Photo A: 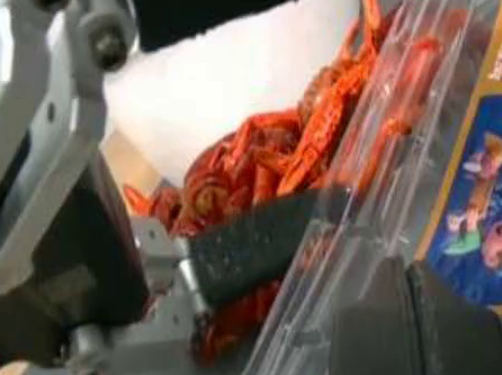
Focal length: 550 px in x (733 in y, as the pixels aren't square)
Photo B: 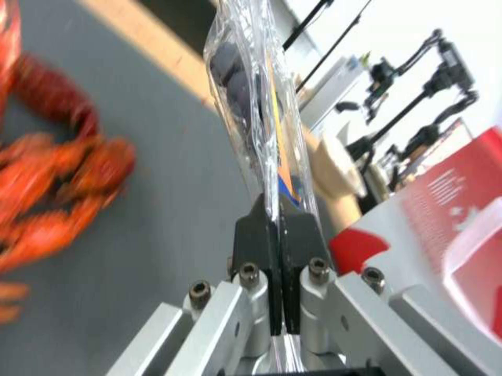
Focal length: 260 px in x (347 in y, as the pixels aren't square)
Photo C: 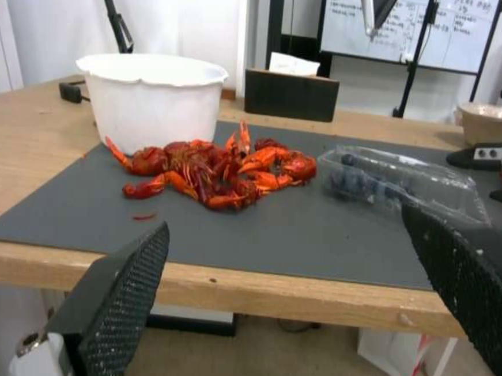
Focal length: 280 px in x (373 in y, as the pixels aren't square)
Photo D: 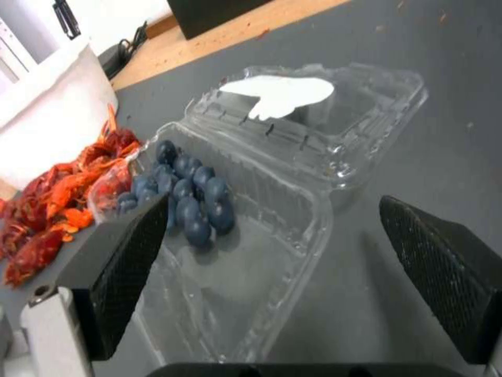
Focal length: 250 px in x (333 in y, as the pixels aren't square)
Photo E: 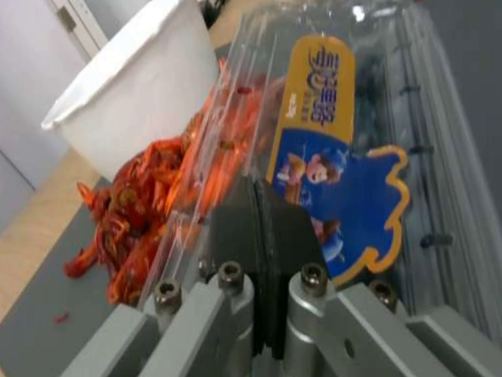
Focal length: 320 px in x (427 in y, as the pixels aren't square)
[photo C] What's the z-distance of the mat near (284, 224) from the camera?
about 32.3 centimeters
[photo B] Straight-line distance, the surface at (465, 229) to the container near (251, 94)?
about 38.5 centimeters
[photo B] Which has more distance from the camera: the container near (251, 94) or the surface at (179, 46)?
the surface at (179, 46)
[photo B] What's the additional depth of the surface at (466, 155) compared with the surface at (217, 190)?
about 6.0 centimeters
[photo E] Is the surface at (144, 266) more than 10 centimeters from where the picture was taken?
yes
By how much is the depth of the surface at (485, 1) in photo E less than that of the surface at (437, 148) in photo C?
41.7 centimeters
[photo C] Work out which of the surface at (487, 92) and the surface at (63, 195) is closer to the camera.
the surface at (63, 195)
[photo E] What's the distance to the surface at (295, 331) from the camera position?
about 9.1 centimeters
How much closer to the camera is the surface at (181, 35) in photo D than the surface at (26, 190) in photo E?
39.0 centimeters
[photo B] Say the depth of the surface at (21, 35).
about 22.2 centimeters
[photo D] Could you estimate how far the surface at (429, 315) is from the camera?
about 11.3 centimeters
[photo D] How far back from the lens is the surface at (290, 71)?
about 27.5 centimeters
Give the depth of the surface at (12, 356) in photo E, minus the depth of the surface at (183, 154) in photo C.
-9.7 centimeters
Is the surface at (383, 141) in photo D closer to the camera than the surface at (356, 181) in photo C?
yes
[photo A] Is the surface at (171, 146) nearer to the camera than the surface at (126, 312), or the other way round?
the surface at (126, 312)
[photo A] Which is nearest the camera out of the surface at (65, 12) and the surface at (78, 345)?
the surface at (65, 12)
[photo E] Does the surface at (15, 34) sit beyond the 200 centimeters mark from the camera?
no
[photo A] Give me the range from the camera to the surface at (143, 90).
about 35.9 centimeters
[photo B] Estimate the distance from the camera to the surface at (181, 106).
about 35.5 centimeters
